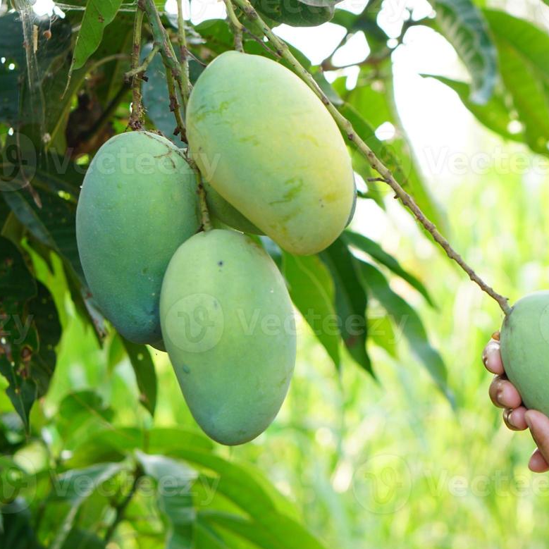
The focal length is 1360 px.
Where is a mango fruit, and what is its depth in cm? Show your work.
Pixel: (229, 333)
Edge pixels: (216, 227), (243, 441)
Span in the image = sqrt((243 - 216)^2 + (441 - 227)^2) = 216 px
True span: about 11.1 cm
Depth = focal length * true span / span in the image = 1360 * 11.1 / 216 = 69.9 cm
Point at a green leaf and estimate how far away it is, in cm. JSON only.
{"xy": [2, 302], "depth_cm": 87.1}
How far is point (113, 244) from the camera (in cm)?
69.8
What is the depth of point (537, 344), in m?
0.80
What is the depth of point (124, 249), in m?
0.70
